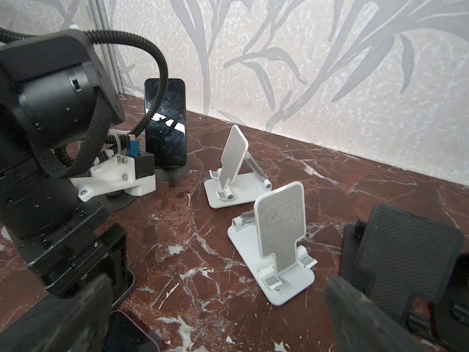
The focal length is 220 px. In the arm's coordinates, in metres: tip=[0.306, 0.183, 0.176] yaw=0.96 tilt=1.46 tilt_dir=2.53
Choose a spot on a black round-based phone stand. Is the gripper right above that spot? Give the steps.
Black round-based phone stand: pixel (174, 173)
Going straight down, the gripper lands: below the picture
Offset right in the picture ≈ -0.089 m
Offset up in the picture ≈ 0.289 m
Picture right, in the arm's axes = (cos(yaw), sin(yaw)) = (cos(0.96), sin(0.96)) = (0.574, 0.819)
Picture up, in the arm's axes = (-sin(yaw), cos(yaw)) = (-0.819, 0.574)
Move = offset right × picture right + offset up × picture up = -0.089 × (0.574, 0.819) + 0.289 × (-0.819, 0.574) = (-0.288, 0.093) m
Goal = tip + move = (0.306, 0.183) + (-0.288, 0.093) = (0.018, 0.276) m
Length of the move = √((-0.288)² + 0.093²) = 0.303 m
Lined up (within 0.02 m)? 0.303 ≥ 0.02, so no
